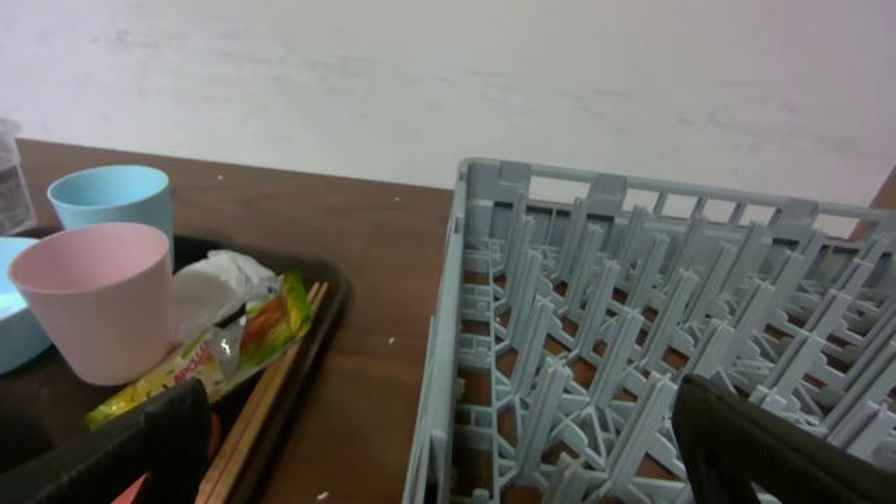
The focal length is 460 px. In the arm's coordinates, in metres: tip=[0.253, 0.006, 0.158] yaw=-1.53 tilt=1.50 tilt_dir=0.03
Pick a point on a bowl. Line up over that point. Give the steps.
Bowl: at (23, 336)
Going straight down, the gripper lands: below the image
Error right in the image ≈ -0.251 m
Error up in the image ≈ 0.148 m
Image right, in the arm's axes = (cos(yaw), sin(yaw)) = (cos(-1.53), sin(-1.53)) = (0.041, -0.999)
Image up, in the arm's axes = (-sin(yaw), cos(yaw)) = (0.999, 0.041)
Move = error right * image right + error up * image up = -0.251 * (0.041, -0.999) + 0.148 * (0.999, 0.041) = (0.138, 0.257) m
Target = tip + move = (0.253, 0.006) + (0.138, 0.257) = (0.391, 0.263) m
Length of the move = sqrt(0.138^2 + 0.257^2) = 0.292 m
Lined up before the move (within 0.02 m)? 0.292 >= 0.02, so no
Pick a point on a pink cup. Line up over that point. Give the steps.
Pink cup: at (91, 275)
Going straight down, the gripper lands: below the image
Error right in the image ≈ -0.221 m
Error up in the image ≈ 0.177 m
Image right, in the arm's axes = (cos(yaw), sin(yaw)) = (cos(-1.53), sin(-1.53)) = (0.041, -0.999)
Image up, in the arm's axes = (-sin(yaw), cos(yaw)) = (0.999, 0.041)
Move = error right * image right + error up * image up = -0.221 * (0.041, -0.999) + 0.177 * (0.999, 0.041) = (0.168, 0.228) m
Target = tip + move = (0.253, 0.006) + (0.168, 0.228) = (0.421, 0.234) m
Length of the move = sqrt(0.168^2 + 0.228^2) = 0.283 m
Lined up before the move (within 0.02 m)? 0.283 >= 0.02, so no
